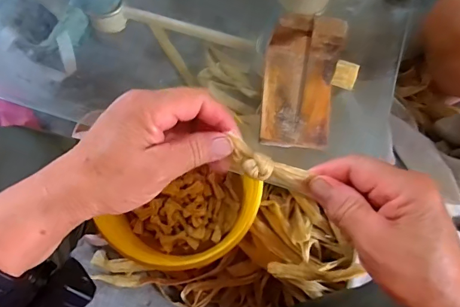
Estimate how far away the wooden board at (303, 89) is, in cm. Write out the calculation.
Endpoints: (311, 15), (287, 147)
Real size ≈ 11.9 cm
Size in the image = √((311 − 287)² + (147 − 15)²) = 134 px
Focal length ≈ 410 px
Distance = focal length × real size ÷ size in the image = 410 × 11.9 ÷ 134 = 36.4 cm
